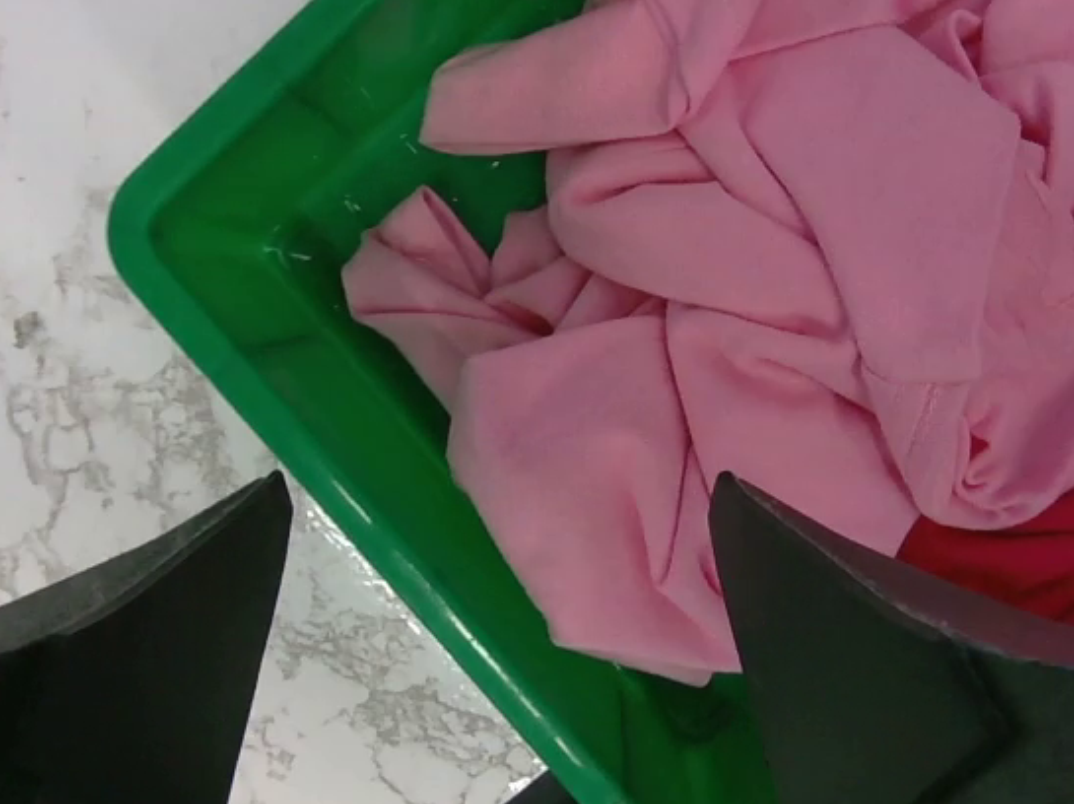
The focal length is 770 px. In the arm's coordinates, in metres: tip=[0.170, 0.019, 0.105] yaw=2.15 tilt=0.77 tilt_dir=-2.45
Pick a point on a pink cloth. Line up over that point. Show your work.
Pink cloth: at (828, 267)
Where the gripper would land: (517, 458)
Offset right in the picture: about 0.072 m
Offset up in the picture: about 0.046 m
Picture right, in the arm's axes = (cos(yaw), sin(yaw)) = (cos(2.15), sin(2.15)) = (-0.547, 0.837)
Picture up, in the arm's axes = (-sin(yaw), cos(yaw)) = (-0.837, -0.547)
Move = offset right * picture right + offset up * picture up = 0.072 * (-0.547, 0.837) + 0.046 * (-0.837, -0.547) = (-0.078, 0.035) m
New position = tip + move = (0.170, 0.019) + (-0.078, 0.035) = (0.092, 0.054) m
Distance to move = sqrt((-0.078)^2 + 0.035^2) = 0.085 m
Lined up before the move (within 0.02 m)? 0.085 >= 0.02, so no
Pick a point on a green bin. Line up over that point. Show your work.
Green bin: at (237, 223)
Where the gripper would land: (517, 458)
Offset right in the picture: about -0.082 m
Offset up in the picture: about 0.062 m
Picture right, in the arm's axes = (cos(yaw), sin(yaw)) = (cos(2.15), sin(2.15)) = (-0.547, 0.837)
Picture up, in the arm's axes = (-sin(yaw), cos(yaw)) = (-0.837, -0.547)
Move = offset right * picture right + offset up * picture up = -0.082 * (-0.547, 0.837) + 0.062 * (-0.837, -0.547) = (-0.007, -0.103) m
New position = tip + move = (0.170, 0.019) + (-0.007, -0.103) = (0.163, -0.084) m
Distance to move = sqrt((-0.007)^2 + (-0.103)^2) = 0.103 m
Lined up before the move (within 0.02 m)? 0.103 >= 0.02, so no
